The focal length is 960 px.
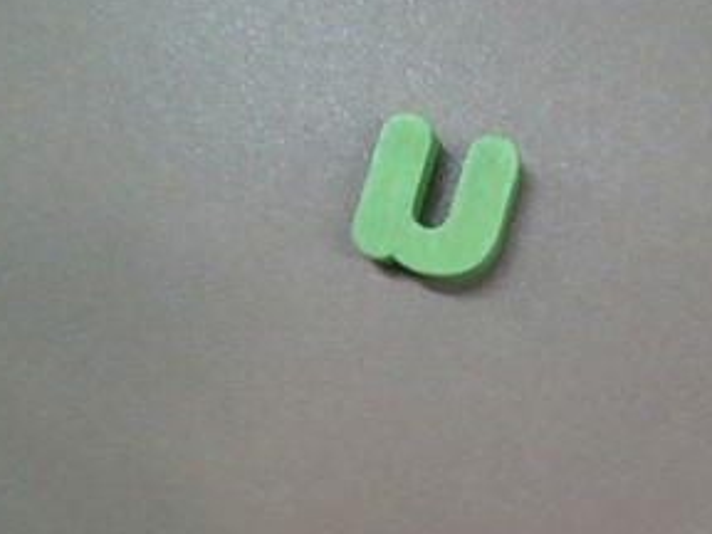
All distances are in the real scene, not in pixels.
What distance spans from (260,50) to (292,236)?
3.3cm

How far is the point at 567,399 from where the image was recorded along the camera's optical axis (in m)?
0.154

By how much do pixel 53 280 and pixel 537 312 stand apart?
3.37 inches

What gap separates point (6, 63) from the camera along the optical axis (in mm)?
186

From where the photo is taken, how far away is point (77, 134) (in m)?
0.181

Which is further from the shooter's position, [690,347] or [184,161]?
[184,161]

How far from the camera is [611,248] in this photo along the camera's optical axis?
155mm

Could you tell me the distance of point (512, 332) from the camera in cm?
15.7

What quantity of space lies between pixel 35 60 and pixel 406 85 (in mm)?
67

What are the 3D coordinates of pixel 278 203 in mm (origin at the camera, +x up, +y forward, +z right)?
(10, 170, -13)

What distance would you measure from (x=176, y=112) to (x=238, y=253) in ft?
0.090

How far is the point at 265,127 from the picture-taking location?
0.173m

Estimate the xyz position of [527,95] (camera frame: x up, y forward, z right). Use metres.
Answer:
(0.029, 0.162, 0.029)

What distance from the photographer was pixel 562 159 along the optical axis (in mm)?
159

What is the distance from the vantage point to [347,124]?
169mm

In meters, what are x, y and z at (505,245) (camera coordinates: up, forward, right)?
(0.003, 0.160, 0.025)

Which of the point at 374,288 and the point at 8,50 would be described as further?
the point at 8,50

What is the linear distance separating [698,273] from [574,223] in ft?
0.072

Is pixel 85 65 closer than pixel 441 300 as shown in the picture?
No

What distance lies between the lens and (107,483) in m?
0.170

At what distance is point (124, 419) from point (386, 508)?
0.160ft
